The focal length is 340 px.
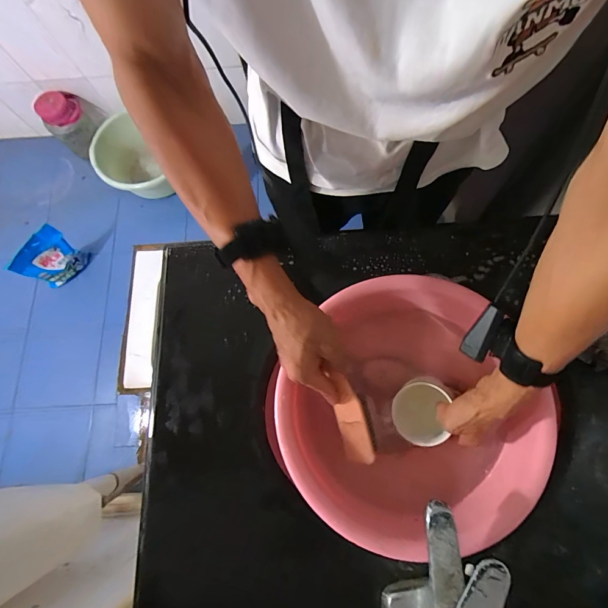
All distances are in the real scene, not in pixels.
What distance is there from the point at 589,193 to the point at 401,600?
0.44 m

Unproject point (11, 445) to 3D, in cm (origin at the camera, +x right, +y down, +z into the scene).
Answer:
(-96.8, 47.5, 121.0)

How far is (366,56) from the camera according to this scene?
222 millimetres

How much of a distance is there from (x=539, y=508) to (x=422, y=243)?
0.36 meters

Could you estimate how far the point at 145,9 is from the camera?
248 millimetres

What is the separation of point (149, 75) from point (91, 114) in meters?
1.47

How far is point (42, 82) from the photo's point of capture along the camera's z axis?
1.36 meters

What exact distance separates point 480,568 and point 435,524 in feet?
0.17

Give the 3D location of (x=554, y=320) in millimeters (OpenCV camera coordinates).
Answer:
(224, 15, 285)

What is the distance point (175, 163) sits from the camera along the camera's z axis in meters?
0.31

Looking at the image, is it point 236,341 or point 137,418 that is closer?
point 236,341

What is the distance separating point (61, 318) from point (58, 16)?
98.6cm

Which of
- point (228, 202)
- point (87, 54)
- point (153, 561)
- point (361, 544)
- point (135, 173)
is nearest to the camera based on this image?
point (228, 202)

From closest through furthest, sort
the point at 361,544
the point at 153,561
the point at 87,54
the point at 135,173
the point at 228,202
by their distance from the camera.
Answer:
the point at 228,202
the point at 361,544
the point at 153,561
the point at 87,54
the point at 135,173

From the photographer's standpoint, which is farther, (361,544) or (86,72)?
(86,72)

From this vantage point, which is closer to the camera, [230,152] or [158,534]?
[230,152]

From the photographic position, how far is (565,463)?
390 millimetres

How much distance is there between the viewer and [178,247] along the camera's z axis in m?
0.53

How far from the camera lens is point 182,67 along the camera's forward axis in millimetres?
292

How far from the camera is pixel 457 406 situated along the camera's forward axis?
40.7 cm

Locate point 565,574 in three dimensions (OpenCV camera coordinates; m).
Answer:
(0.293, 0.302, 0.353)

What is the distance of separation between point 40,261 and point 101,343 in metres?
0.35

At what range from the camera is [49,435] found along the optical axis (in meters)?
1.23
